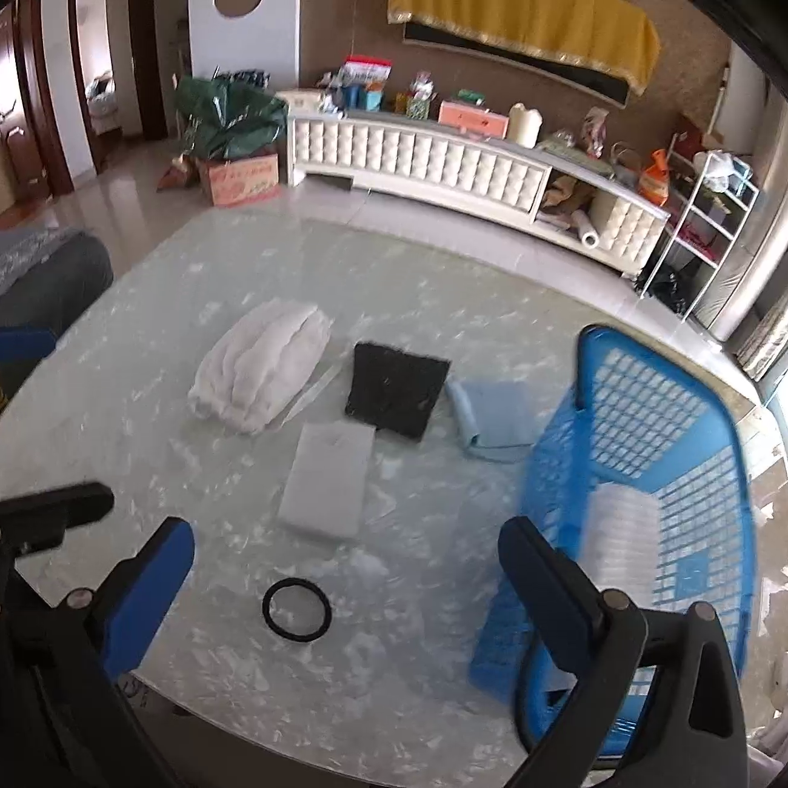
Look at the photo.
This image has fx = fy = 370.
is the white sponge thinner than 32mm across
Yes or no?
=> no
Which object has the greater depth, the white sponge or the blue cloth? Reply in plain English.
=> Of the white sponge and the blue cloth, the one farther from the camera is the blue cloth.
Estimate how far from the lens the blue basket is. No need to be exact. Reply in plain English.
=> The distance between the lens and the blue basket is 231mm.
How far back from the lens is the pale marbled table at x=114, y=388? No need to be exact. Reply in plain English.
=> The pale marbled table is at a depth of 319mm.
